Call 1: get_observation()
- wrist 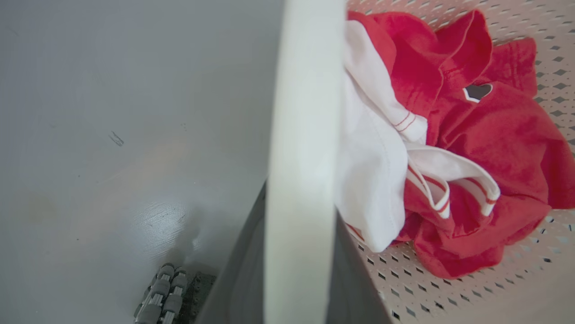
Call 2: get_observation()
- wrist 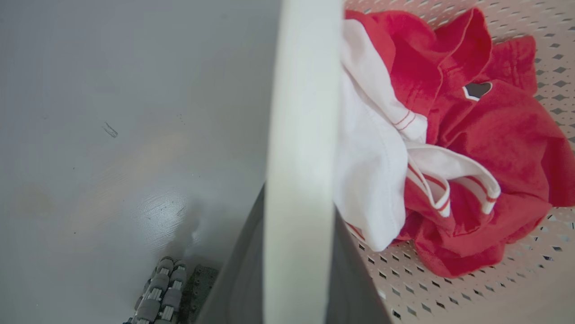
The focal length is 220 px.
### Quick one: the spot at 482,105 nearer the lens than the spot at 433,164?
no

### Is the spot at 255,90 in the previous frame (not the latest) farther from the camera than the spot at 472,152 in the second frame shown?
yes

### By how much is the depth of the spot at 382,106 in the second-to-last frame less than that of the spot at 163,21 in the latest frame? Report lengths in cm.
17.3 cm

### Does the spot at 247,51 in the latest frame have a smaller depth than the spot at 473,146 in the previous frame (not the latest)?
no

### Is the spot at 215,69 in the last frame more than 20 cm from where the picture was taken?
yes

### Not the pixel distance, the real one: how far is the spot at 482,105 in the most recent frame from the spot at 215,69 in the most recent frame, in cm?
32.4 cm

